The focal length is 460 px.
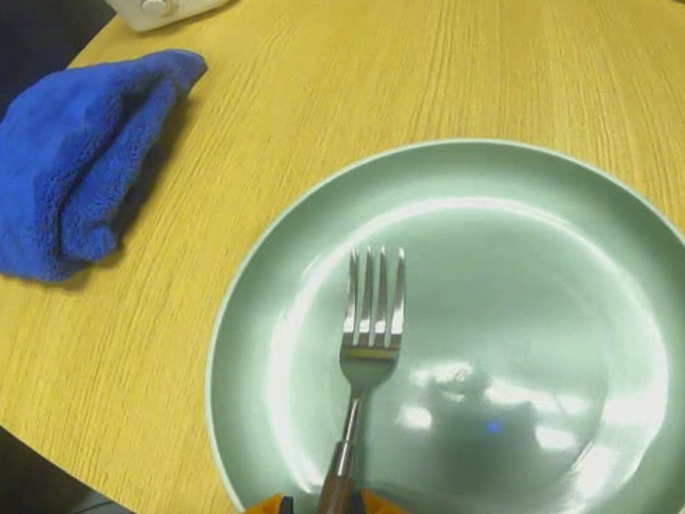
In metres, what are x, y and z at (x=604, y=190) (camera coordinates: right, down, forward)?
(0.104, -0.034, 0.160)

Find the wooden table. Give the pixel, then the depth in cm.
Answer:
(501, 41), 26.4 cm

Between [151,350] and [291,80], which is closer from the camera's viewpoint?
[151,350]

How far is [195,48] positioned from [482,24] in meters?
0.23

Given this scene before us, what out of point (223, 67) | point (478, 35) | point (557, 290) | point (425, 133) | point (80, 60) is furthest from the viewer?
point (80, 60)

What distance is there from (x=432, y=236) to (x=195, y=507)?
17.2 cm

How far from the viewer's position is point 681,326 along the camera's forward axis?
13.7 centimetres

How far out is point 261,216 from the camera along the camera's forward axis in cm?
23.2

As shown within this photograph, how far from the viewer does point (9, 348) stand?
237mm

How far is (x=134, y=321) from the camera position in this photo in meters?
0.22

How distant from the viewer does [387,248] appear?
0.19m

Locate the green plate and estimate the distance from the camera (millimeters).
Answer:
(642, 263), 154 millimeters

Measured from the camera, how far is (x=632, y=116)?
21.2 centimetres

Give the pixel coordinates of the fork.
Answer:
(362, 389)

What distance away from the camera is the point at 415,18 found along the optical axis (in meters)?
0.29

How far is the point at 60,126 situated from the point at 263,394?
0.676 feet

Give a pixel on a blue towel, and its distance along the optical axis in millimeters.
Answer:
[73, 166], 210 millimeters

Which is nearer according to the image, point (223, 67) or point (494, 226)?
point (494, 226)

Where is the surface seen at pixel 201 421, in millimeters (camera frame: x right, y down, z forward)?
(-64, 84, 186)

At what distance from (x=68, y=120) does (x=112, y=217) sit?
0.242 ft

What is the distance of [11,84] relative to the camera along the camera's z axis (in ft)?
1.48
